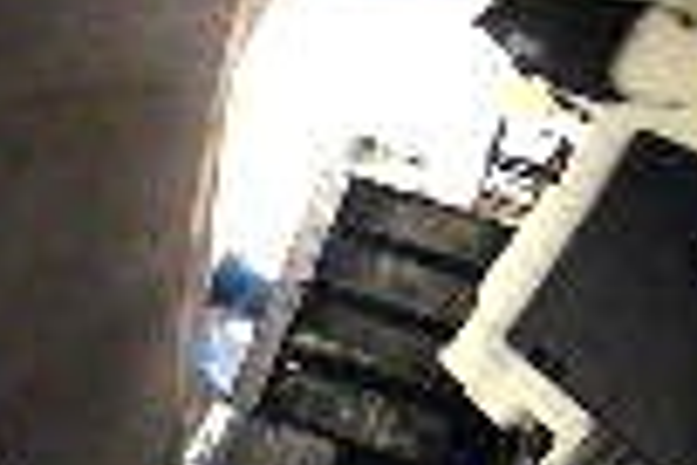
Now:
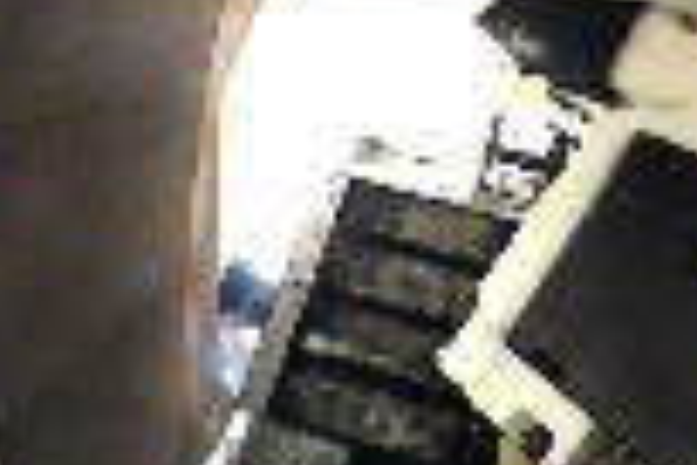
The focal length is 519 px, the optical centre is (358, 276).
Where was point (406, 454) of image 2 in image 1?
[392, 455]
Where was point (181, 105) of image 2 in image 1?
[180, 101]
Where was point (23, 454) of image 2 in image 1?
[13, 448]
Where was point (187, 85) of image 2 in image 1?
[187, 81]
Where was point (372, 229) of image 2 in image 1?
[370, 229]
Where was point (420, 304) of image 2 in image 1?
[414, 305]
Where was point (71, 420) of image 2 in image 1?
[62, 413]
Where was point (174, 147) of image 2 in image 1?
[173, 142]
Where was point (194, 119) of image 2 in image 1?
[193, 115]
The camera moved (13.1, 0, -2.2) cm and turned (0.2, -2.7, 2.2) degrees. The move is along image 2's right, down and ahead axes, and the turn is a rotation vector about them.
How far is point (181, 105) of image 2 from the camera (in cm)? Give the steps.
In image 1: (180, 101)
Lens distortion: too large to triangulate
Depth by eye ≈ 229.7 cm
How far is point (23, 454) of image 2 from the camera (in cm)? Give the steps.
In image 1: (13, 448)
Lens distortion: too large to triangulate
Depth by eye ≈ 195.9 cm
